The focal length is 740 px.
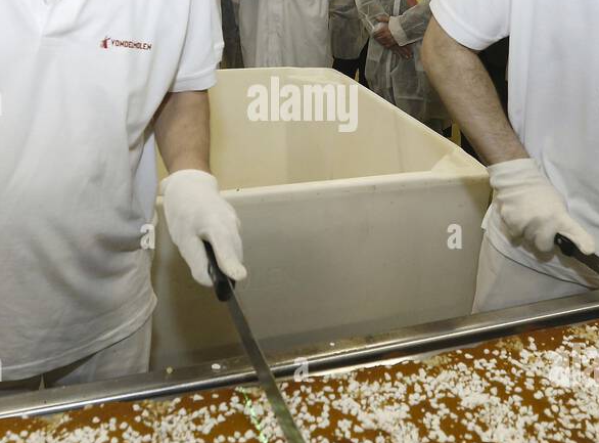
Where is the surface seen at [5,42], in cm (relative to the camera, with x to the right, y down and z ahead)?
(-42, -26, 104)

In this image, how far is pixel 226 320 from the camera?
192 centimetres

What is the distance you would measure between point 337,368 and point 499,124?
2.14 ft

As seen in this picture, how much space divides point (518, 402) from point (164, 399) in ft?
1.48

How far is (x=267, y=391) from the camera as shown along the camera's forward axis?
88cm

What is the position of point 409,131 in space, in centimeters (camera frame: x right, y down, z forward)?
(33, -28, 223)

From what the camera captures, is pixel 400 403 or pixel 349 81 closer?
pixel 400 403

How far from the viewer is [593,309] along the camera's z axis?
1175 millimetres

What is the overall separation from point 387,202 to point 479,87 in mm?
448

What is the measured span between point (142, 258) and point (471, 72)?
726 millimetres

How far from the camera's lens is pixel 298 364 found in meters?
1.02

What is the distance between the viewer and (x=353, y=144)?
257cm

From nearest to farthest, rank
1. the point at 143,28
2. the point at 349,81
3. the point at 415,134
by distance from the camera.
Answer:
the point at 143,28 < the point at 415,134 < the point at 349,81

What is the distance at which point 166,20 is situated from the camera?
117cm

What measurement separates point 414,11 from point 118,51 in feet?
9.86

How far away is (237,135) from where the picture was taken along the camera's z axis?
2.71 meters

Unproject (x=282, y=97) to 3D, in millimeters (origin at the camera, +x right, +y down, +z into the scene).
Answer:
(-63, -465, 2726)

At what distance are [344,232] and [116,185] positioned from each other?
29.7 inches

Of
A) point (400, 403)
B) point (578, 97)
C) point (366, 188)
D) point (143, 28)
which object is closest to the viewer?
point (400, 403)

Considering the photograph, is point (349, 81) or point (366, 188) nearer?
point (366, 188)

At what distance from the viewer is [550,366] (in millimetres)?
1030

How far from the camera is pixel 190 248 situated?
1134mm

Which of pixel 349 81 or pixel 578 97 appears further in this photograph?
pixel 349 81
